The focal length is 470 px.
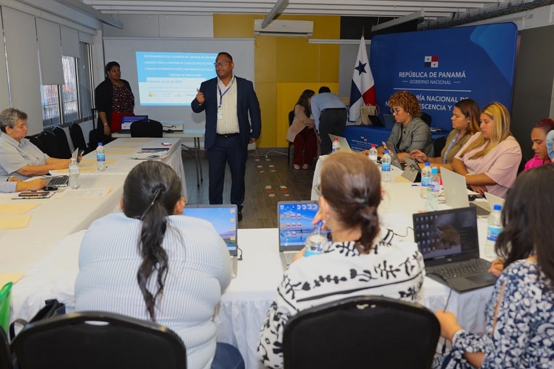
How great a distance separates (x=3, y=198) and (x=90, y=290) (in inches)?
82.0

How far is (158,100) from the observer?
9047 millimetres

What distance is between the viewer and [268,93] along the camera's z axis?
9547mm

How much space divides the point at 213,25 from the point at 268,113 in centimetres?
200

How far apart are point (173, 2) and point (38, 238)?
5642 millimetres

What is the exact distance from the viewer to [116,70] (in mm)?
6914

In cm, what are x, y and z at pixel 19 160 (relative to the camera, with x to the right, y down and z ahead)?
(-192, -18, 351)

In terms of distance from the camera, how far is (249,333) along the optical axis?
1.91 metres

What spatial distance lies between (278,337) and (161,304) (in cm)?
35

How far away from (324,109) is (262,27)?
221 cm

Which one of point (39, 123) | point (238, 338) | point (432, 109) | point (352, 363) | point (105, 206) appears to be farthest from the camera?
point (432, 109)

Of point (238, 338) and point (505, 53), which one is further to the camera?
point (505, 53)

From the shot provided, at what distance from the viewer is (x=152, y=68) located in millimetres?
8906

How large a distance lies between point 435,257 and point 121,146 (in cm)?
421

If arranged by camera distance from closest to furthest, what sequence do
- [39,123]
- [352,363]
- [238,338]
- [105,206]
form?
[352,363] < [238,338] < [105,206] < [39,123]

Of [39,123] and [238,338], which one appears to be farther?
[39,123]

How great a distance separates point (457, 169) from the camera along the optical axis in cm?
373

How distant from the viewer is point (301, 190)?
640cm

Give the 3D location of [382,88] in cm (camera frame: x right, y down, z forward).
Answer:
(195, -177, 869)

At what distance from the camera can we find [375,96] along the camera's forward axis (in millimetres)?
8789

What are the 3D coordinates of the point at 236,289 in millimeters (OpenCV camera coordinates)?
(-162, 420, 1880)

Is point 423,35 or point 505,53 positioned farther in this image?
point 423,35

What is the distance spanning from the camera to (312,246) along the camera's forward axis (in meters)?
1.82
